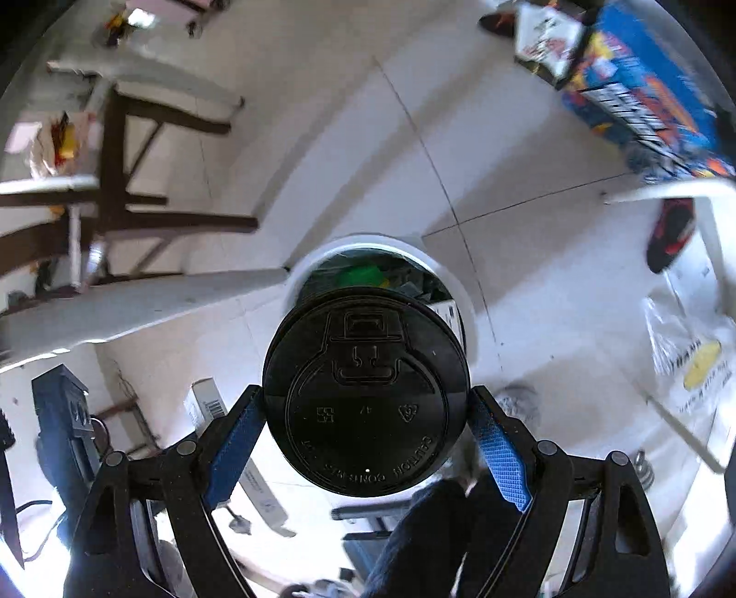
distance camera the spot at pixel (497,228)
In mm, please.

481 mm.

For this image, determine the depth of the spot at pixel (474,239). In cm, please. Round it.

50 cm.

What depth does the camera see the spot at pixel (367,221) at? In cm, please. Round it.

57 cm.

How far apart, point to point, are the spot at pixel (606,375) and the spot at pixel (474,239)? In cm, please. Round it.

42 cm.

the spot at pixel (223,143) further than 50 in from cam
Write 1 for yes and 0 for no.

0

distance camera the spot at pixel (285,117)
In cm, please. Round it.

58 cm.

